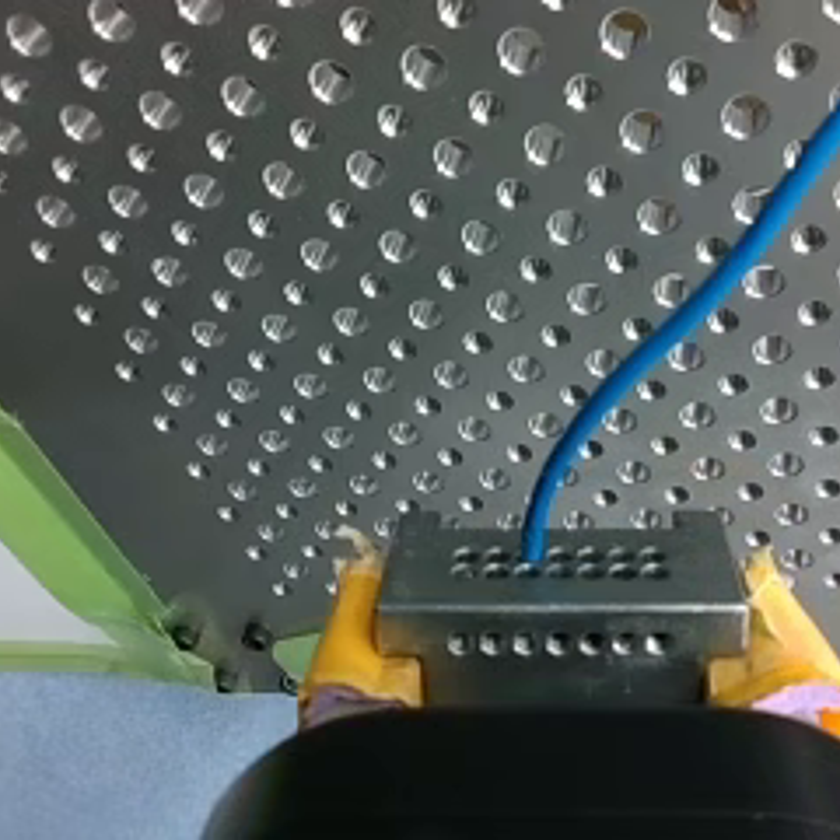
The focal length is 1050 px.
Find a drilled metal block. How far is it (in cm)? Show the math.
Location: (593, 628)
Edges: (379, 607), (743, 607)
Span in pixels = 743 − 379 = 364 px
Actual span ≈ 3.9 cm
Distance = focal length × actual span ÷ span in pixels = 1050 × 3.9 ÷ 364 = 11.2 cm
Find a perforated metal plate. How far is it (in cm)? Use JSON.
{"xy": [295, 236], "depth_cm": 24.6}
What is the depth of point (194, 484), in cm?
32.6
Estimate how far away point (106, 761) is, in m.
0.500
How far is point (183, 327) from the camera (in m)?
0.275
